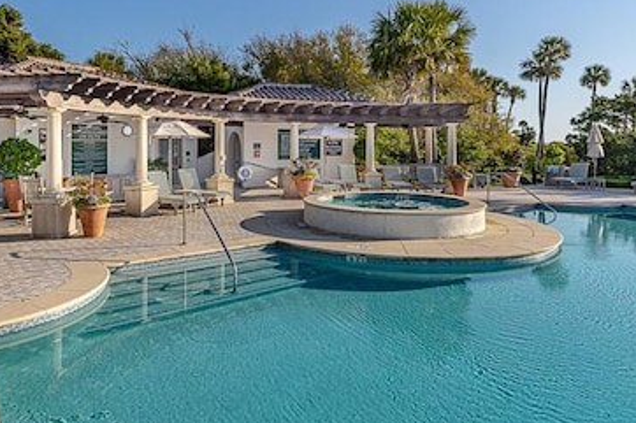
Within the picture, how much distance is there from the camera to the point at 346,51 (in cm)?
3034

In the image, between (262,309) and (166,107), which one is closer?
(262,309)

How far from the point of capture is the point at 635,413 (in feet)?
16.2

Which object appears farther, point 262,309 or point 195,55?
point 195,55

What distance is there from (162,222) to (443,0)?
15550mm

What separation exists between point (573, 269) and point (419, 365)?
5463 mm

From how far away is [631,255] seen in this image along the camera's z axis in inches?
441

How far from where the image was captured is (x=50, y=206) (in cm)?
948

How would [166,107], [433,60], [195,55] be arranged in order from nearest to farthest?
[166,107]
[433,60]
[195,55]

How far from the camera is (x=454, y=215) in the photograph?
10838 millimetres

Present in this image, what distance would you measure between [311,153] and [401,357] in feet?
54.1

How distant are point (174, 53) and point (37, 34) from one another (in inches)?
323

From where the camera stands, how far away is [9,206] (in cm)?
1309

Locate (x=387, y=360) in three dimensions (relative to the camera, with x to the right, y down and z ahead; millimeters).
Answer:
(718, 1563, 5750)

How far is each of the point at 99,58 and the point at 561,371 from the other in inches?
1242

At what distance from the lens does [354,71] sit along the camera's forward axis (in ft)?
99.4

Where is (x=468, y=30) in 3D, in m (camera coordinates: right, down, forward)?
(6.14, -7.53, 20.60)

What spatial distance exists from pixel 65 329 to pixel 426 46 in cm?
1736

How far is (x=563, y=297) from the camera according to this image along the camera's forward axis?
809 centimetres

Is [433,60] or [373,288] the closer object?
[373,288]

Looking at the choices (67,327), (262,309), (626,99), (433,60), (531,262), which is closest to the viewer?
(67,327)

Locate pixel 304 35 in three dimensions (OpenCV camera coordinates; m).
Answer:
(-0.86, -11.22, 30.86)

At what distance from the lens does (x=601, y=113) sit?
117 ft
